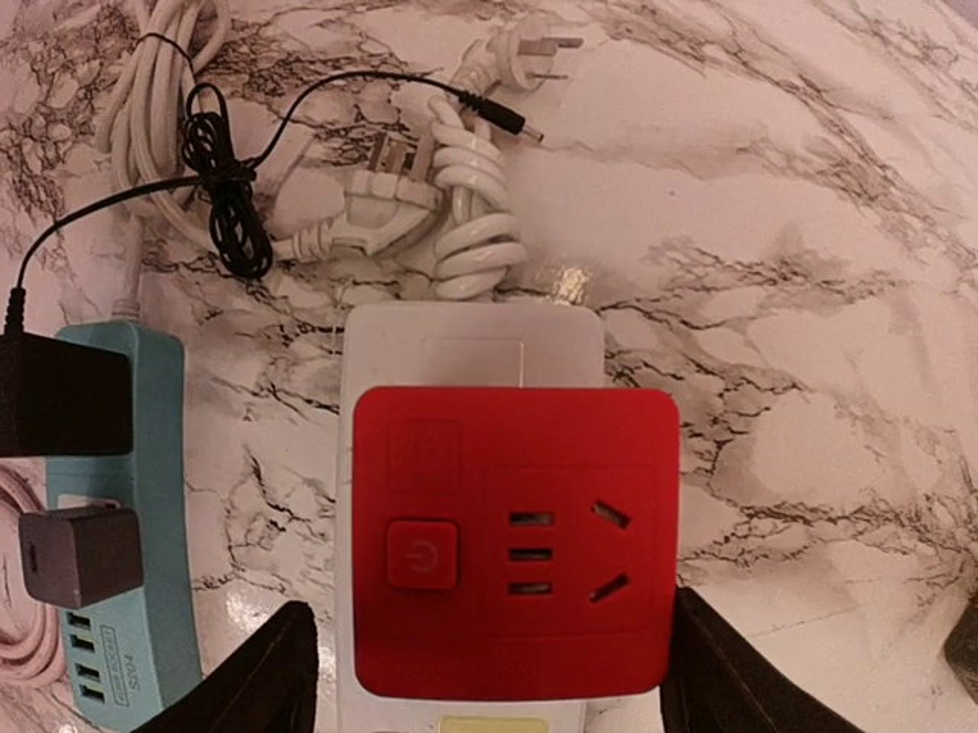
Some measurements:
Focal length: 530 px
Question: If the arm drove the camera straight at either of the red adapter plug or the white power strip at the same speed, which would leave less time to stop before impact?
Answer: The red adapter plug

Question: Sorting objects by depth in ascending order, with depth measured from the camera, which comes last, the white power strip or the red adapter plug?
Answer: The white power strip

